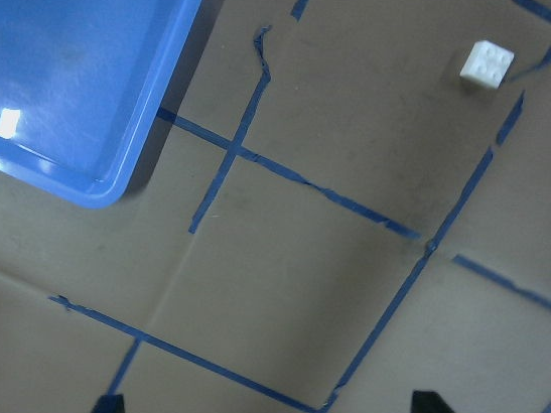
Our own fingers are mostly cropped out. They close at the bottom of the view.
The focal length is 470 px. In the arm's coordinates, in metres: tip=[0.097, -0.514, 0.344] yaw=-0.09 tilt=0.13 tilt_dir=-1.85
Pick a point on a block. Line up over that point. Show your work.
Block: pixel (489, 60)
Going straight down, the gripper lands at: (251, 216)
Offset right in the image ≈ 0.221 m
Offset up in the image ≈ 0.152 m
Image right, in the arm's axes = (cos(yaw), sin(yaw)) = (cos(-0.09), sin(-0.09)) = (0.996, -0.090)
Image up, in the arm's axes = (-sin(yaw), cos(yaw)) = (0.090, 0.996)
Move = offset right * image right + offset up * image up = 0.221 * (0.996, -0.090) + 0.152 * (0.090, 0.996) = (0.234, 0.132) m
New position = tip + move = (0.097, -0.514) + (0.234, 0.132) = (0.331, -0.382) m
Length of the move = sqrt(0.234^2 + 0.132^2) = 0.269 m
Lined up already (within 0.02 m)? 0.269 >= 0.02, so no
